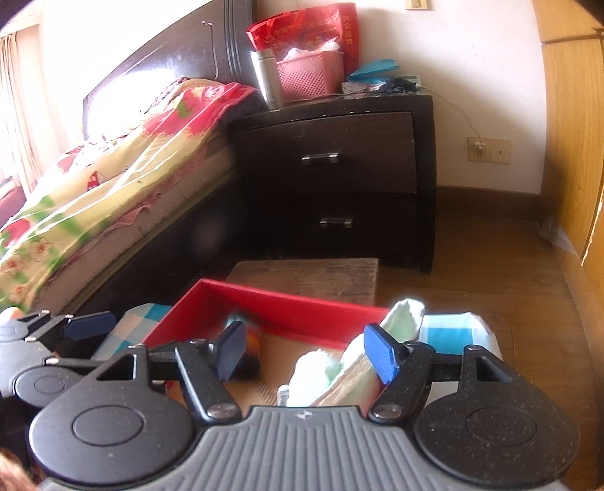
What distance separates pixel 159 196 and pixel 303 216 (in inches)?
15.27

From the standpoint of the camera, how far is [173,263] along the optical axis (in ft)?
1.920

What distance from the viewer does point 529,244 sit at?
71.5 centimetres

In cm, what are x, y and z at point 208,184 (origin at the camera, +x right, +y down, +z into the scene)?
(-24.8, -20.4, 68.0)

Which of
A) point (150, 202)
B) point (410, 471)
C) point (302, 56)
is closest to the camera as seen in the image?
point (410, 471)

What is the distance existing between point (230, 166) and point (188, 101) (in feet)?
0.889

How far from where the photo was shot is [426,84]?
2.368ft

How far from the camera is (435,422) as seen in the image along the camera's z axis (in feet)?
0.161

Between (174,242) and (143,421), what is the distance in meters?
0.604

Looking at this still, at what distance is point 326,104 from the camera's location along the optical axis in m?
0.559

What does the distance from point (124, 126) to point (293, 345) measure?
1.078 metres

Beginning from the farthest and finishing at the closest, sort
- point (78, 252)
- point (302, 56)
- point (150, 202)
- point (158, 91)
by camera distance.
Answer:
point (158, 91) → point (302, 56) → point (150, 202) → point (78, 252)

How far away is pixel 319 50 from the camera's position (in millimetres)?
643

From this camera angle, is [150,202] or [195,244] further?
[195,244]

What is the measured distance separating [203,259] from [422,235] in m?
0.553

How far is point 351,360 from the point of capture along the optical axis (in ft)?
0.657

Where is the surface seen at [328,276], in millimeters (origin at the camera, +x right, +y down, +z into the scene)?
(38, 21, 439)

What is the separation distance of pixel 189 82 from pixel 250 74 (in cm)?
22.0

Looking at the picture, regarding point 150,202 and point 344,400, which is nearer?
point 344,400

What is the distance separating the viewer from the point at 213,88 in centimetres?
72.3

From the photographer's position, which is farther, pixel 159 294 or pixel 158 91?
pixel 158 91

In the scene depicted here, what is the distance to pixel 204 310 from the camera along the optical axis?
35.1 cm

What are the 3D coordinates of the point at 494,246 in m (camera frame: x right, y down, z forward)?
(0.610, -0.053, 0.752)
